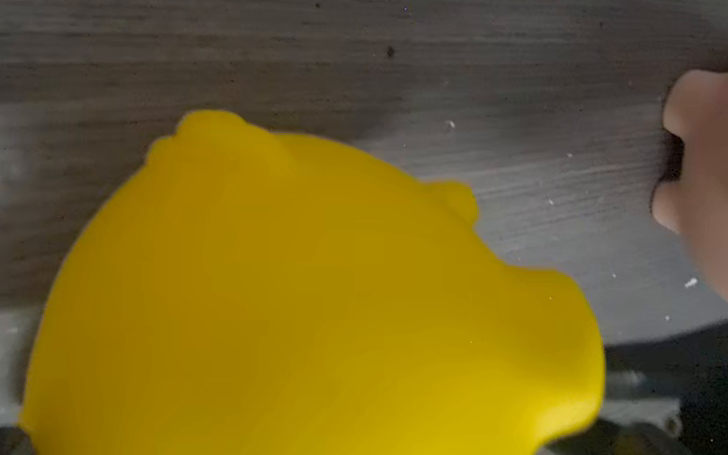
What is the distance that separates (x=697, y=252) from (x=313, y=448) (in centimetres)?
24.0

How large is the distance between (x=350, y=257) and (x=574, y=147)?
0.178m

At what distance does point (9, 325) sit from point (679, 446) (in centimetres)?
14.4

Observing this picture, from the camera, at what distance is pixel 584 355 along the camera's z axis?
109 mm

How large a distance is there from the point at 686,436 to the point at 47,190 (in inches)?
6.42

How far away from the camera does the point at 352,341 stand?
8.8 cm

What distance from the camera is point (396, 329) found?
91 millimetres

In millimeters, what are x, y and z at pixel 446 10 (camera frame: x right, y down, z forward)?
(25, -63, 180)

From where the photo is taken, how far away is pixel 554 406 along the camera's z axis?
0.106 metres

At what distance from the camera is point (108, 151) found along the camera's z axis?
0.143m

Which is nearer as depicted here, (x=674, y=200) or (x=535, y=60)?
(x=535, y=60)

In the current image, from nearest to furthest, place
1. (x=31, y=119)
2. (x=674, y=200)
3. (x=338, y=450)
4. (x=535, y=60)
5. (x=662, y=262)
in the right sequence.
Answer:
(x=338, y=450) < (x=31, y=119) < (x=535, y=60) < (x=674, y=200) < (x=662, y=262)

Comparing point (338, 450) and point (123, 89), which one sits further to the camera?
point (123, 89)

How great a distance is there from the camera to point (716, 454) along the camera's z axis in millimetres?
154

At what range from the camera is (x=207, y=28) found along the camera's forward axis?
0.142m

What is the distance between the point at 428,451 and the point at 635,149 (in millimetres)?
217

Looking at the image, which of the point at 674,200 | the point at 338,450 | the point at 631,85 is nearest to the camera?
the point at 338,450

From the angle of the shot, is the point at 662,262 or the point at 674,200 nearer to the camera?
the point at 674,200

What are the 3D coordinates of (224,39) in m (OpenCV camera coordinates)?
(-0.036, -0.045, 0.146)

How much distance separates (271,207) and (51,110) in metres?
0.071

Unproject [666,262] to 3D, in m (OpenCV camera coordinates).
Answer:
(0.152, 0.013, 0.329)

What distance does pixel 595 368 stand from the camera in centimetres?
11.2

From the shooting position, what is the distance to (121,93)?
0.453 ft
